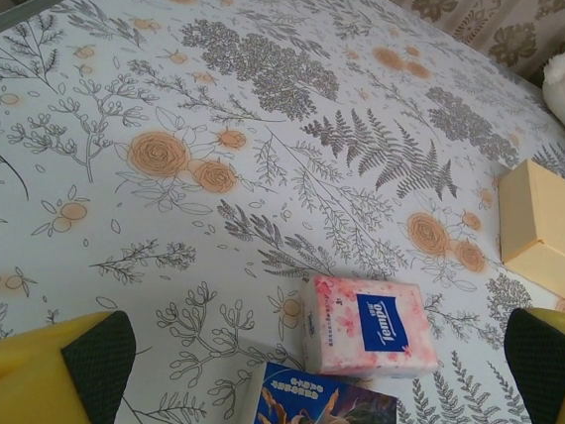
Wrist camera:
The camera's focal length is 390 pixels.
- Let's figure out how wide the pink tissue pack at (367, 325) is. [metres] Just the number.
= 0.052
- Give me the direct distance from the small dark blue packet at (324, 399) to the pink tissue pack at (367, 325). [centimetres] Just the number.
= 4.7
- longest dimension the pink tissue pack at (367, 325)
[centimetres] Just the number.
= 7.7
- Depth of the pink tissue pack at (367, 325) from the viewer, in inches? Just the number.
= 8.5
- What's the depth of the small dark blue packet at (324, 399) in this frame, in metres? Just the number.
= 0.186
